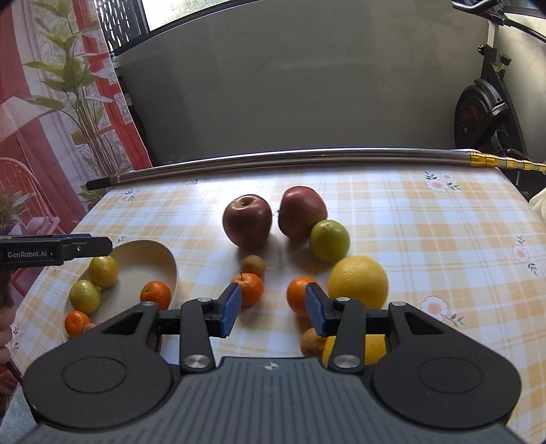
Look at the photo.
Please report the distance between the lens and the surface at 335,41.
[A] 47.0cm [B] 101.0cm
[B] 101.0cm
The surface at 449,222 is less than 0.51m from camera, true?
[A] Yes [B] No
[A] Yes
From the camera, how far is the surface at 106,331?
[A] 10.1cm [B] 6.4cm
[B] 6.4cm
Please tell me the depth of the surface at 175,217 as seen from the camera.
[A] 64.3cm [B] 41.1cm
[B] 41.1cm
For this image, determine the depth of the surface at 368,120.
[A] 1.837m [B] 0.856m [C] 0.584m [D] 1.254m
[D] 1.254m
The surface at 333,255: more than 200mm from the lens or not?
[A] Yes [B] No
[A] Yes
